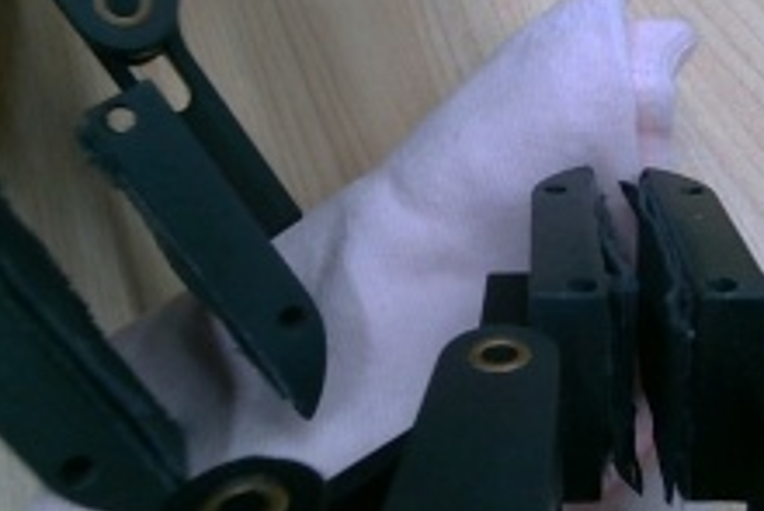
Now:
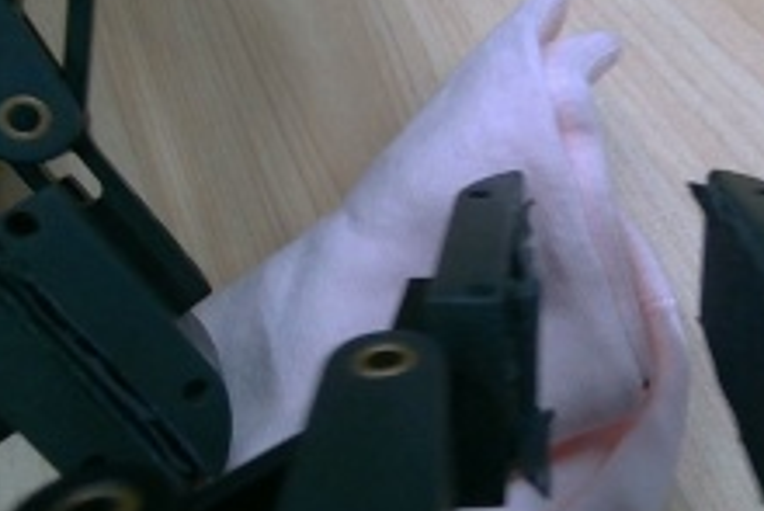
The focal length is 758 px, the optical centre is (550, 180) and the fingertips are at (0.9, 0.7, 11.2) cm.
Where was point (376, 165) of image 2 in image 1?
[426, 131]
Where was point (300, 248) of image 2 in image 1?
[333, 214]
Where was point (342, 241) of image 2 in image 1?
[385, 213]
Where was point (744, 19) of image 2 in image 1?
out of view
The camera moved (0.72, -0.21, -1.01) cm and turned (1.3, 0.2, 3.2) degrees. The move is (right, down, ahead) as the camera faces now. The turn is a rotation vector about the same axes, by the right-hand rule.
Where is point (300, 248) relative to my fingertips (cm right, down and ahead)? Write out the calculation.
Same point in image 1: (333, 214)
Lens distortion: small
With the camera's turn undone = (333, 214) rotated by (-1.3, -0.2, -3.2) degrees = (333, 243)
Disparity in x = 333 − 300 = 33 px
Pixels from centre = 333 − 550 = -217 px
Depth = (focal length × move right − pixels from centre × move ahead) / disparity = (758 × 0.72 − (-217) × (-1.01)) / 33 = (545.76 − 219.17) / 33 = 326.59 / 33 = 9.9 cm
Right of the camera = (x − centre x) × depth / focal length = (300 − 550) × 9.9 / 758 = -3.3 cm
Down from the camera = (y − centre y) × depth / focal length = (248 − 180) × 9.9 / 758 = 0.9 cm
From the fingertips = (right, down, depth) − fingertips = (-3.3, 0.9, 9.9) − (0.9, 0.7, 11.2) = (-4.2, 0.2, -1.3) cm
Would the fingertips close on that exact spot? maybe
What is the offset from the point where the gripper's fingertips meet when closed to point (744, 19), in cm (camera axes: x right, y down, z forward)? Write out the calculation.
Same point in image 1: out of view, so can't triangulate
Depth by eye ≈ 17.4 cm
Right of the camera = (x − centre x) × depth / focal length = (744 − 550) × 17.4 / 758 = 4.5 cm
Down from the camera = (y − centre y) × depth / focal length = (19 − 180) × 17.4 / 758 = -3.7 cm
From the fingertips = (right, down, depth) − fingertips = (4.5, -3.7, 17.4) − (0.9, 0.7, 11.2) = (3.6, -4.4, 6.2) cm
Would the fingertips close on that exact spot? no
